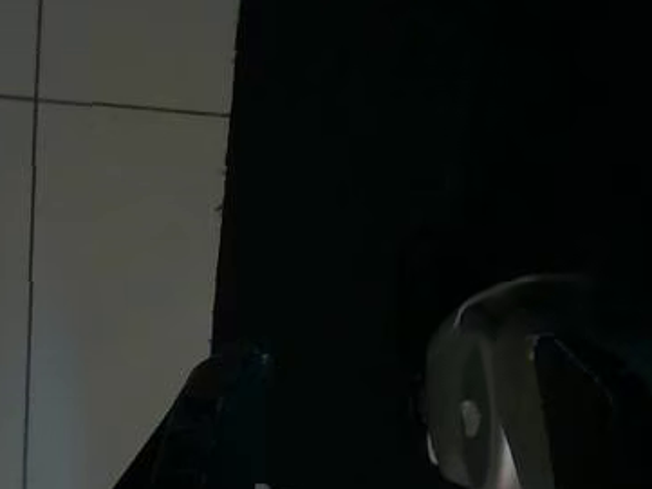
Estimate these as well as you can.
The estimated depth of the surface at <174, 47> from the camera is 0.638 meters.
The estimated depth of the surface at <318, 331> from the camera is 0.662 meters.
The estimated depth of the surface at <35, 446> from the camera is 0.687 meters.
